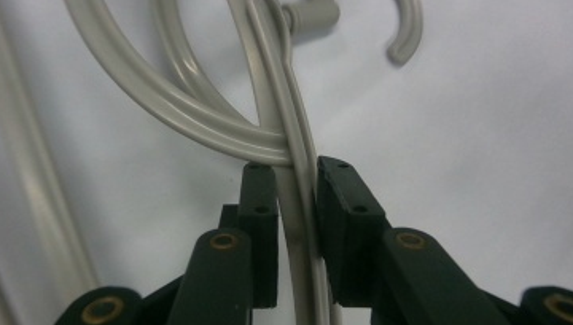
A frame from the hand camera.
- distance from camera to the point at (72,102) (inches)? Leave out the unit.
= 4.2
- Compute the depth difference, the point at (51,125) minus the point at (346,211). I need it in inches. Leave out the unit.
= 1.0
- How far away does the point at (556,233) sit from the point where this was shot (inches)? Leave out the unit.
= 8.0
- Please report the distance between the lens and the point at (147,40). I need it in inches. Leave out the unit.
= 4.5
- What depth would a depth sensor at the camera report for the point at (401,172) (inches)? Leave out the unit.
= 6.6
